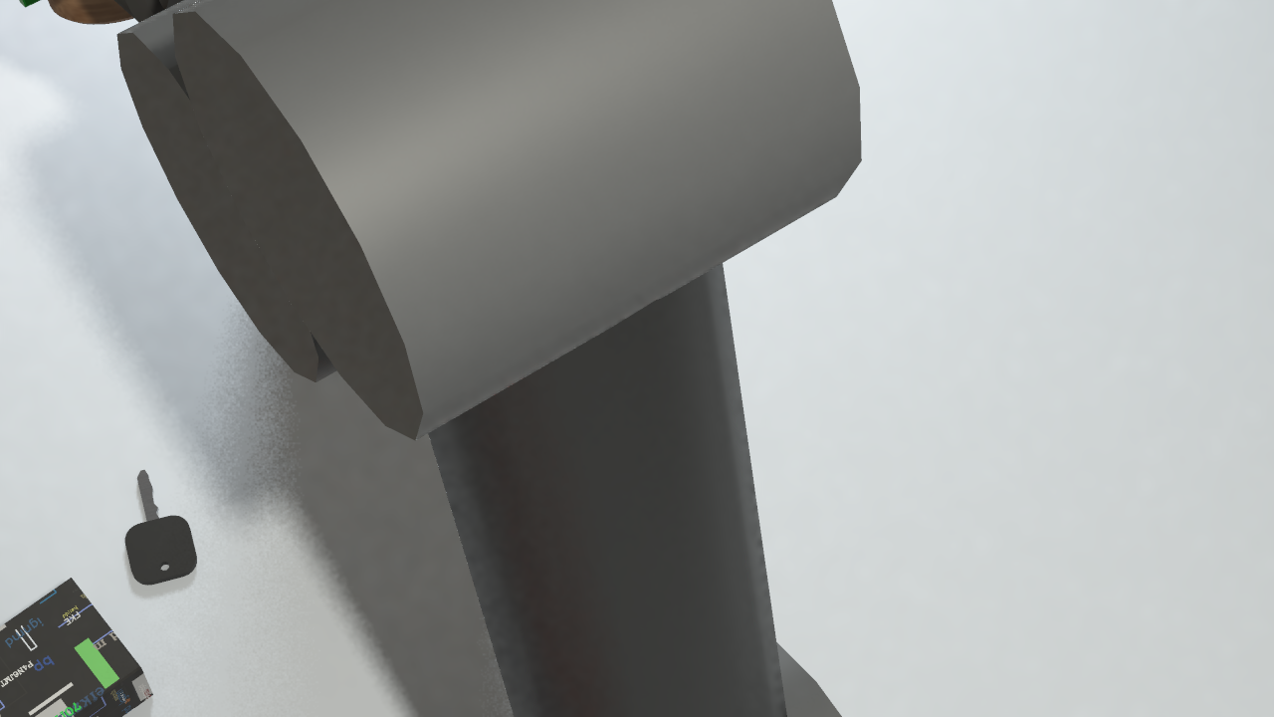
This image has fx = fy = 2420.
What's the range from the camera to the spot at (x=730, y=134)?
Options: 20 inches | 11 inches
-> 20 inches
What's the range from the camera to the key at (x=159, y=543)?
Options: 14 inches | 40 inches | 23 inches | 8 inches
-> 40 inches
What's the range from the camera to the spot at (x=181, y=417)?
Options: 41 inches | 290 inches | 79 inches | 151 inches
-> 41 inches
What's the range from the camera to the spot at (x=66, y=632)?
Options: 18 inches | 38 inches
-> 38 inches
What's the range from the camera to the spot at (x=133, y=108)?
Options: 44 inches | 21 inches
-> 44 inches
